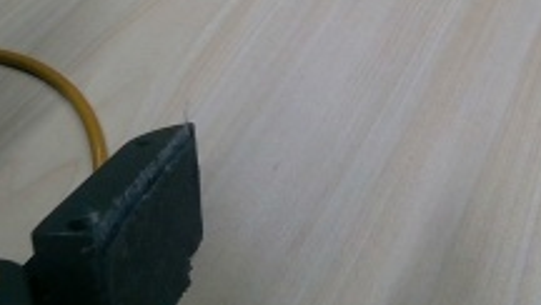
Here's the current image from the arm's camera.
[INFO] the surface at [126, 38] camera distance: 9.2 inches.
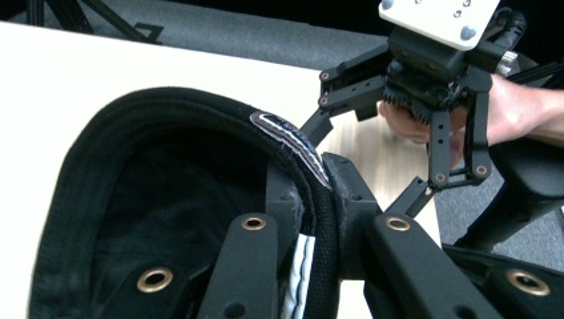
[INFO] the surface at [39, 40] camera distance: 14.4 inches.
